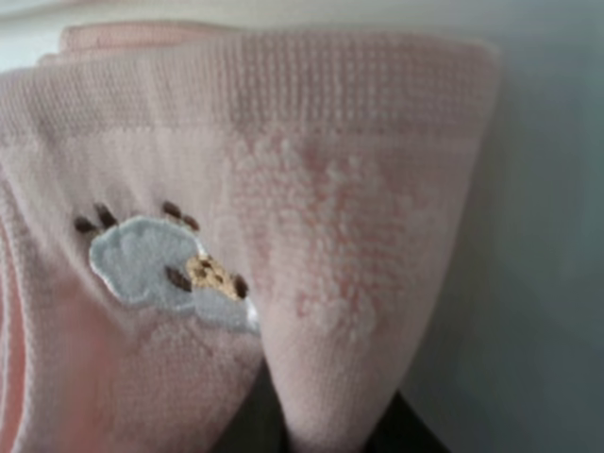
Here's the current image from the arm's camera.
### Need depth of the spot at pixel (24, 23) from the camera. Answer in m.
~0.169 metres

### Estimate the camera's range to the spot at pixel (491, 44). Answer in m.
~0.098 metres

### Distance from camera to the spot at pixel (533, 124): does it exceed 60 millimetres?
yep

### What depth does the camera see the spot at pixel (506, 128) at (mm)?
~101 millimetres

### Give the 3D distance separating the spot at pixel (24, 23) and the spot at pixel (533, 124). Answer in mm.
~147 millimetres

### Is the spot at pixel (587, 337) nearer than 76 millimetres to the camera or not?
nope

